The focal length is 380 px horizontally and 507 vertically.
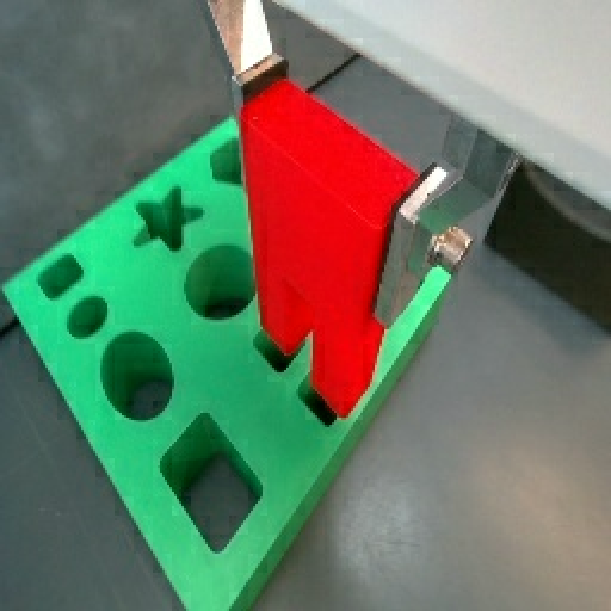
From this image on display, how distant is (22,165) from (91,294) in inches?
4.69

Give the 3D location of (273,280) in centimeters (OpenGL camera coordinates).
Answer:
(-1.2, 1.0, -17.4)

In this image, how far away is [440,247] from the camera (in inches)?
4.50

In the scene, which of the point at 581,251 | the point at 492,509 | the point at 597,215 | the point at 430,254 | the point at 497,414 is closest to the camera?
the point at 430,254

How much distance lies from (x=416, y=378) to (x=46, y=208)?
32.4 centimetres

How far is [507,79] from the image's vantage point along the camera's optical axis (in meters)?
0.062

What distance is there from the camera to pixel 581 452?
10.27 inches

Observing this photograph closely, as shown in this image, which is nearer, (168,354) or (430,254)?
(430,254)

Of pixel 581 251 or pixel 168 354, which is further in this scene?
pixel 581 251

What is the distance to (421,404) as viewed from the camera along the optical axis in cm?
27.8

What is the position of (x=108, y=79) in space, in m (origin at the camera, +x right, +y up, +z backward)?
(-0.172, 0.155, -0.335)

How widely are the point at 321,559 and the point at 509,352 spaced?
19.3 cm

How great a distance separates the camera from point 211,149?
33.6cm

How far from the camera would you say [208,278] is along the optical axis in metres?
0.296

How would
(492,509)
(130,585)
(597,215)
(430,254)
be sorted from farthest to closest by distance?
(597,215), (492,509), (130,585), (430,254)

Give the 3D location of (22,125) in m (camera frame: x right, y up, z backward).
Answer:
(-0.222, 0.111, -0.298)

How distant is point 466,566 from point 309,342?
14.2 centimetres

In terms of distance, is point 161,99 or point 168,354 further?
point 161,99

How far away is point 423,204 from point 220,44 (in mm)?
82

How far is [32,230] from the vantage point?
31.0 cm

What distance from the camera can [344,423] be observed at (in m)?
0.218

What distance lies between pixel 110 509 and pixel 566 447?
315mm

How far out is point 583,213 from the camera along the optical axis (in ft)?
1.156
